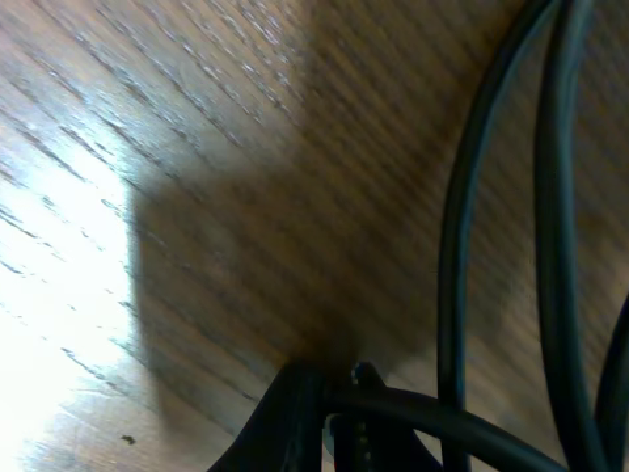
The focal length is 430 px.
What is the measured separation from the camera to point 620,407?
0.093 metres

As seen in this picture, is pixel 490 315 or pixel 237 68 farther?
pixel 490 315

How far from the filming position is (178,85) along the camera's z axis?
0.073 metres

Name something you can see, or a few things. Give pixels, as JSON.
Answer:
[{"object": "black cables", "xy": [552, 197]}]

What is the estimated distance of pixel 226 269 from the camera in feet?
0.282

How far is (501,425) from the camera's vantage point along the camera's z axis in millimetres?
112

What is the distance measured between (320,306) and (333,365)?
0.052 ft

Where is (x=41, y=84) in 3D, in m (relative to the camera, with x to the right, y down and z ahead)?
(-0.045, -0.025, 0.070)

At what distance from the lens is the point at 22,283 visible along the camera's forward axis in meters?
0.081

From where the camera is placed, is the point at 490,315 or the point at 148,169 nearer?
the point at 148,169

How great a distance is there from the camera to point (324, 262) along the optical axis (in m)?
0.089

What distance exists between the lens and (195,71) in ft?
0.240

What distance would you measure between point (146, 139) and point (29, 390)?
0.058 meters

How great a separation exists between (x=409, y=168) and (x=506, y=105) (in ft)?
0.075

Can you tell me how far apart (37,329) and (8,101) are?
4.3cm

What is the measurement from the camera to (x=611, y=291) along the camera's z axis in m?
0.102

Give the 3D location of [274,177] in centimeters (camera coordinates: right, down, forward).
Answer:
(-0.7, -1.1, 8.1)
